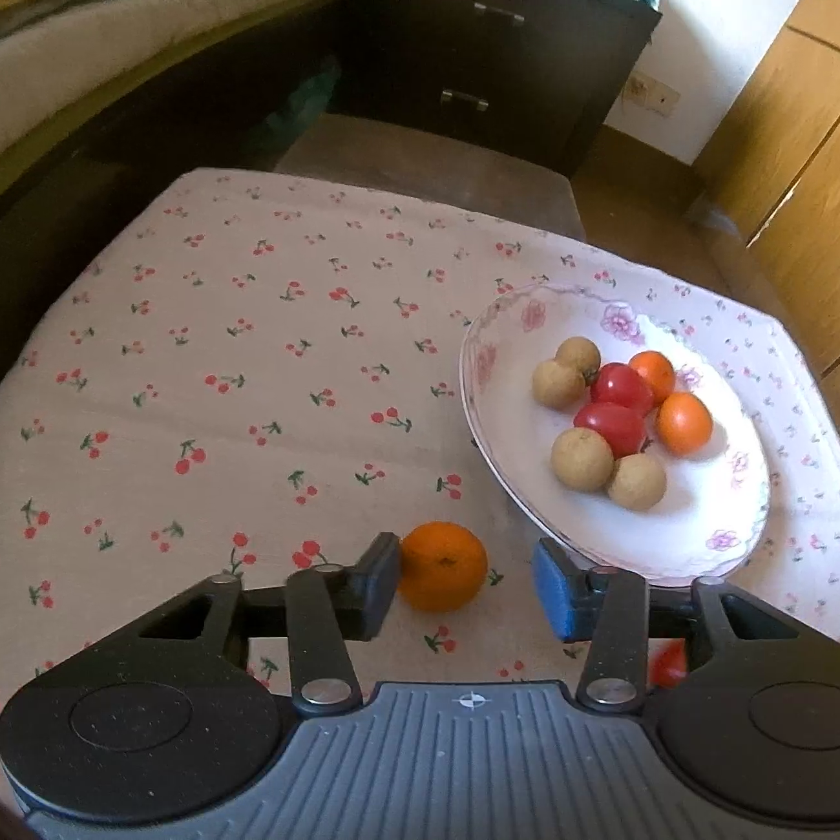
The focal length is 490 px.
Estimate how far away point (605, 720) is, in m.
0.054
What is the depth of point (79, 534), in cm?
14.0
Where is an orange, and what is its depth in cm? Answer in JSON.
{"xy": [442, 555], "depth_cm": 16.5}
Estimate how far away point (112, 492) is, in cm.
15.4
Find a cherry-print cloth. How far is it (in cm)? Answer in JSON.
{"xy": [238, 395], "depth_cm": 20.1}
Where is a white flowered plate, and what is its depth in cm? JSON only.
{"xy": [711, 514], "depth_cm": 23.7}
